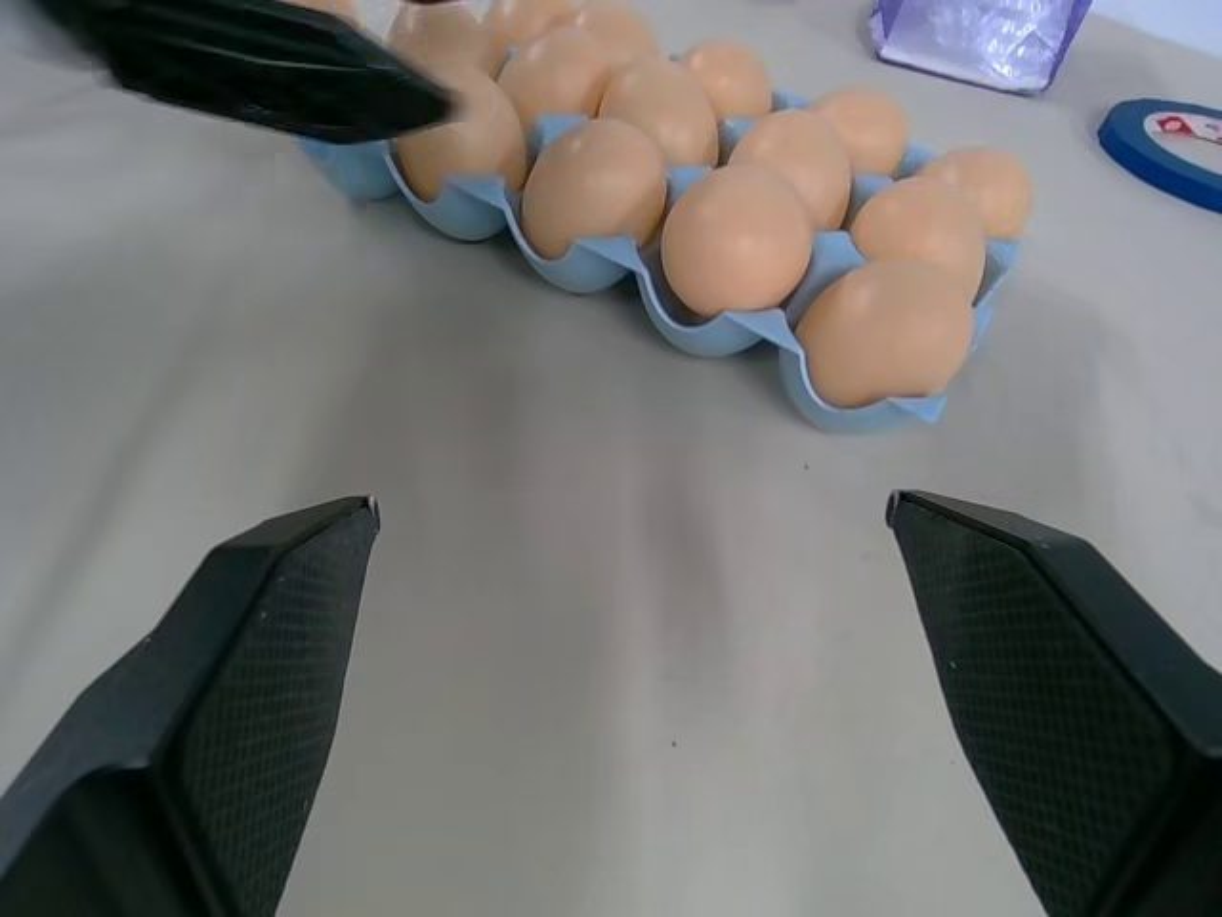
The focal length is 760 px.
With the gripper opened to 2.1 inches, will the egg at (x=736, y=234) fit between the fingers? Format: JSON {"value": true}
What's the depth to the egg at (x=736, y=234) (inches)? Roughly is fine. Format: JSON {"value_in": 8}
